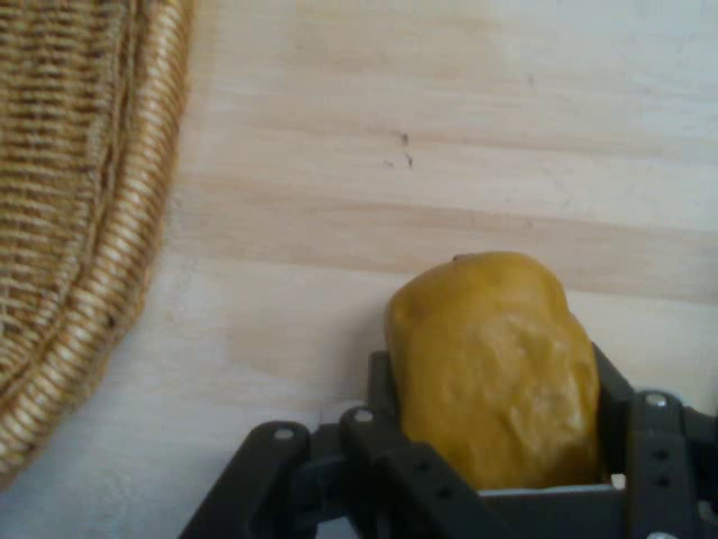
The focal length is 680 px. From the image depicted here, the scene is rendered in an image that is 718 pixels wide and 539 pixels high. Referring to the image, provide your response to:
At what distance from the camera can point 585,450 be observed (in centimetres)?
14.2

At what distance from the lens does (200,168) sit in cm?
23.4

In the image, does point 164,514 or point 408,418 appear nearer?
point 408,418

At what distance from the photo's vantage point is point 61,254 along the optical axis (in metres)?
0.222

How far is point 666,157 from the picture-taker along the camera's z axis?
0.738ft

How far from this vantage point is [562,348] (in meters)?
0.149

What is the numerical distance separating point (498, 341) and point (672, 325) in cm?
9.4

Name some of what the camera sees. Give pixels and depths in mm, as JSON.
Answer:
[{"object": "wicker basket", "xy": [79, 202], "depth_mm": 224}, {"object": "yellow-brown potato", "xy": [494, 364], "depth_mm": 147}]

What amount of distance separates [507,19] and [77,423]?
198 mm

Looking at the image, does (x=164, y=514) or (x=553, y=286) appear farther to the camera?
(x=164, y=514)

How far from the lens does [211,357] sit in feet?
0.727

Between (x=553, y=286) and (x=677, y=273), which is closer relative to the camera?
(x=553, y=286)

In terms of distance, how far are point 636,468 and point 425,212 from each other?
0.428 feet

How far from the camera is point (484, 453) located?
0.462 ft

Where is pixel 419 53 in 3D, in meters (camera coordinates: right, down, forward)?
(0.021, -0.075, 0.238)

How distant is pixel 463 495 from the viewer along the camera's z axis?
0.102 metres

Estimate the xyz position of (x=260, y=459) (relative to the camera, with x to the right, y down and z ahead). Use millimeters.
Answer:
(-18, 35, 124)

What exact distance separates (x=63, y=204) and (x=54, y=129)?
0.027m
